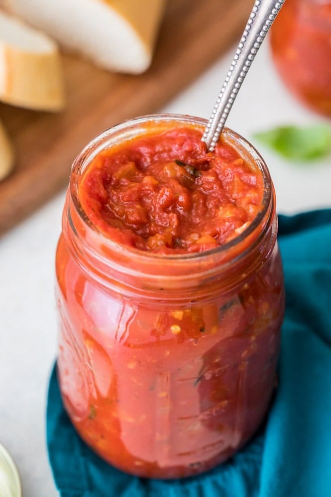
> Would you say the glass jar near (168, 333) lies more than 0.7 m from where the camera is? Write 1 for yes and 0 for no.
0
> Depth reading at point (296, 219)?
Close to 0.451 m.
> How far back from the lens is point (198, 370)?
Its depth is about 0.336 m.
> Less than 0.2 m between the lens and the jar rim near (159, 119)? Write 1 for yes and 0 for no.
0
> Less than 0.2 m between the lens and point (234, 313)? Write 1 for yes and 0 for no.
0
